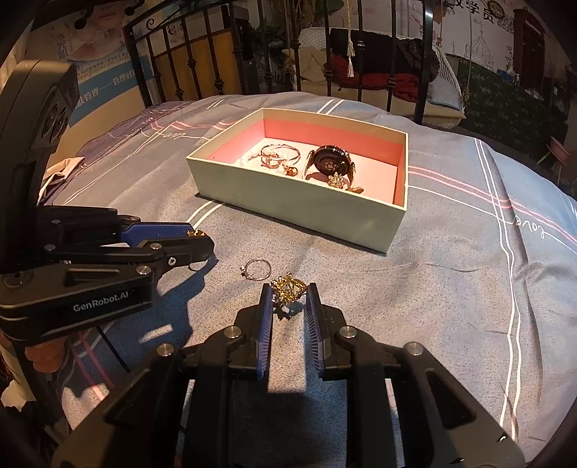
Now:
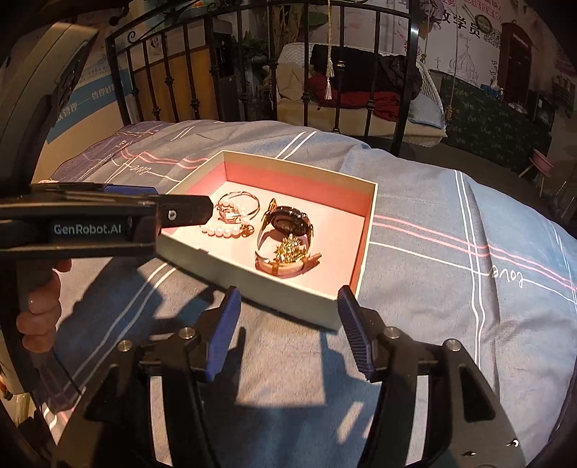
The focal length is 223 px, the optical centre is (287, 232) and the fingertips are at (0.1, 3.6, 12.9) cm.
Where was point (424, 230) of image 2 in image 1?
[452, 180]
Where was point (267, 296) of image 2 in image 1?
[318, 216]
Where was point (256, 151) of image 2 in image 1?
[293, 109]
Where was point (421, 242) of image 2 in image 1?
[450, 189]
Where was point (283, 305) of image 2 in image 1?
[334, 225]
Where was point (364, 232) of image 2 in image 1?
[400, 170]
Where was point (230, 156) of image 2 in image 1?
[269, 112]
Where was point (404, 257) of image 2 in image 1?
[437, 198]
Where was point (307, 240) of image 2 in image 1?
[349, 178]
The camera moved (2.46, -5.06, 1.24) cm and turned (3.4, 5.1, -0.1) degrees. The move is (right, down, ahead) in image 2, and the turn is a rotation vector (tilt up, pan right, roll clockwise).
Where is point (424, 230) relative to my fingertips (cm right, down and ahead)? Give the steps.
Same point in image 1: (452, 180)
Lens distortion: too large to triangulate
Depth by eye ≈ 23.0 cm
Right of the camera ≈ 16.5 cm
Down from the camera ≈ -0.3 cm
From the fingertips = (right, down, depth) - fingertips = (16.5, -0.3, 23.0) - (0.1, 3.6, 12.9) = (16.4, -3.9, 10.1) cm
If I closed now, would that point be between the fingertips? no
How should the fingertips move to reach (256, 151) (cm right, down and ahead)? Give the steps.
Same point in image 1: (293, 109)
Lens distortion: too large to triangulate
Depth by eye ≈ 33.6 cm
Right of the camera ≈ -4.9 cm
Down from the camera ≈ -13.0 cm
From the fingertips = (right, down, depth) - fingertips = (-4.9, -13.0, 33.6) - (0.1, 3.6, 12.9) = (-5.0, -16.6, 20.7) cm
If I closed now, would that point be between the fingertips? no
